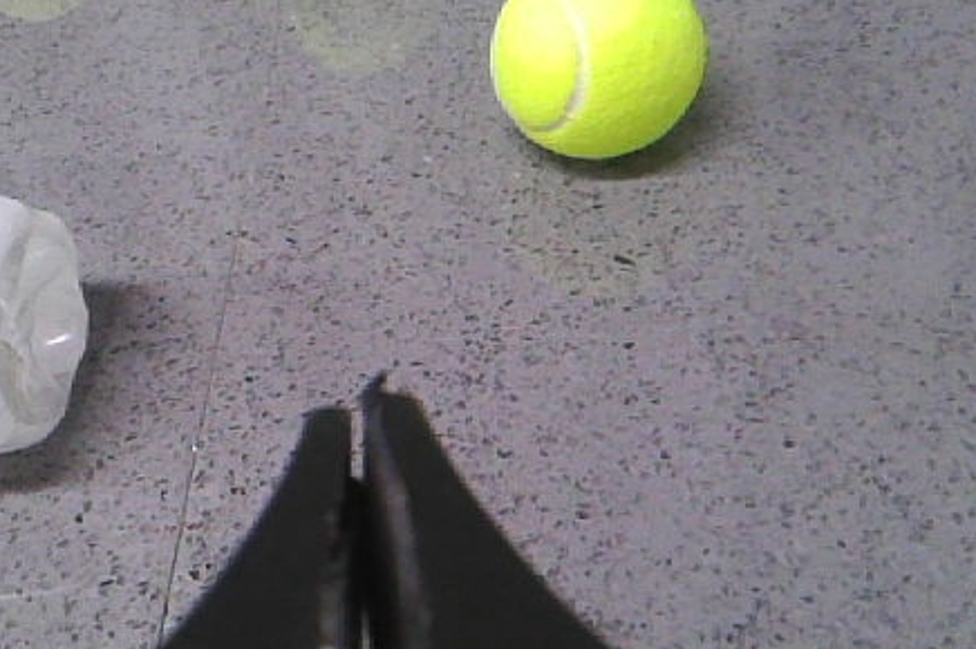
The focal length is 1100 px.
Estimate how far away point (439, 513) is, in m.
0.088
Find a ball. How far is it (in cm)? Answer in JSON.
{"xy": [598, 41], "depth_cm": 33.1}
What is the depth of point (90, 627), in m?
0.266
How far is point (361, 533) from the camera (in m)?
0.089
